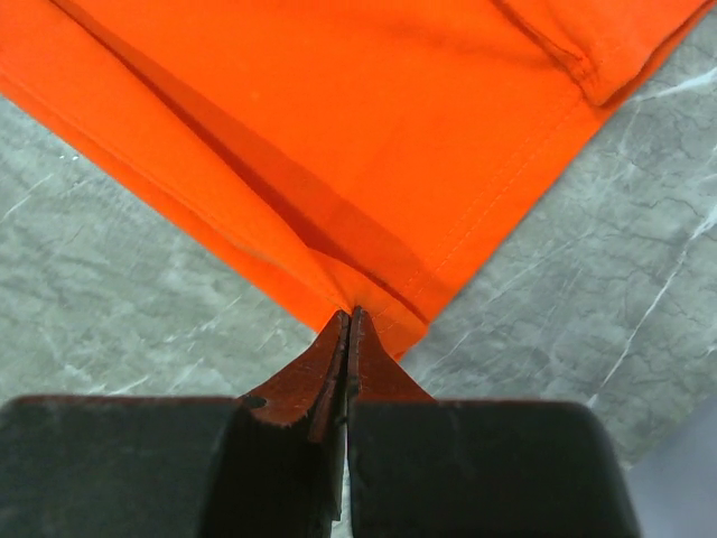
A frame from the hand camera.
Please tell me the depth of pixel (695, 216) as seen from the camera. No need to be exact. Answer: 18 cm or so.
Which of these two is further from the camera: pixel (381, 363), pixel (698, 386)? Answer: Probably pixel (698, 386).
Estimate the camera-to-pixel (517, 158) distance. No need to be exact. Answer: 17 cm or so.
